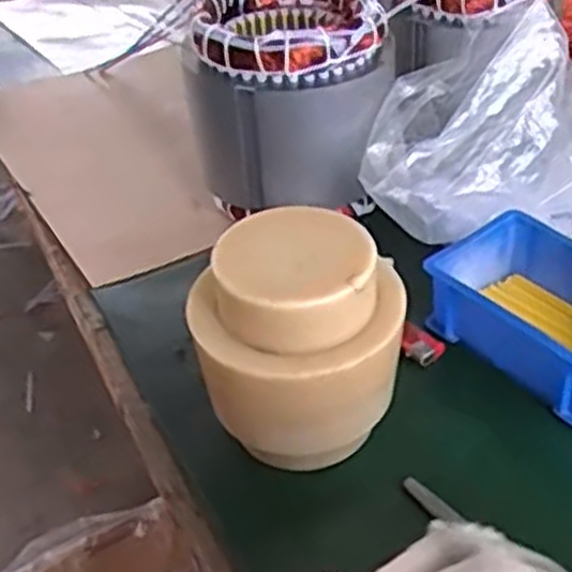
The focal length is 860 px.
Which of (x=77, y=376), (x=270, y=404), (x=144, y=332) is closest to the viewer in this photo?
(x=270, y=404)

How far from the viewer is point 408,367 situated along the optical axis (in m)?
0.565

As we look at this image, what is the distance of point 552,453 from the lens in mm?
555

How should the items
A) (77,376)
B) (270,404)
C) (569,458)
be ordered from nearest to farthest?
(270,404), (569,458), (77,376)

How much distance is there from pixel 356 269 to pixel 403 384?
16.4 centimetres

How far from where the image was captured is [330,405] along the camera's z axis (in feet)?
1.459

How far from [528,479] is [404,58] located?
345 millimetres

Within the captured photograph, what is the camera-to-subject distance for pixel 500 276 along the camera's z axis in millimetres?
602

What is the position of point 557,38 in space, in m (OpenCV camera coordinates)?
(0.191, -0.175, 0.583)

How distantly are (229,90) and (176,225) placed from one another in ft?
0.393

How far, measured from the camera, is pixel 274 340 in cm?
42.8

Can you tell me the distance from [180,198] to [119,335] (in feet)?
0.496

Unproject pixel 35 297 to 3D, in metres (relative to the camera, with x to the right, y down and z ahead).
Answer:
(-0.511, 0.023, 1.872)

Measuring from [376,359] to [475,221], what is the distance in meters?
0.191

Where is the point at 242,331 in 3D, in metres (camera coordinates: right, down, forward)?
(-0.020, 0.022, 0.434)

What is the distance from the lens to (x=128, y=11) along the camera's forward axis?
1.065 metres

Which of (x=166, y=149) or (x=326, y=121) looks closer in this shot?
(x=326, y=121)

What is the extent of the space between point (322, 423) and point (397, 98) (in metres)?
0.300

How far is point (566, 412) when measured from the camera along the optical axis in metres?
0.502

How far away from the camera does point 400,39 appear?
2.262 ft

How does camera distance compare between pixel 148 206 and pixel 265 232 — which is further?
pixel 148 206

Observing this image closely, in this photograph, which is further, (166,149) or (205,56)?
(166,149)

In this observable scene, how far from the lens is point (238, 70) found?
601mm
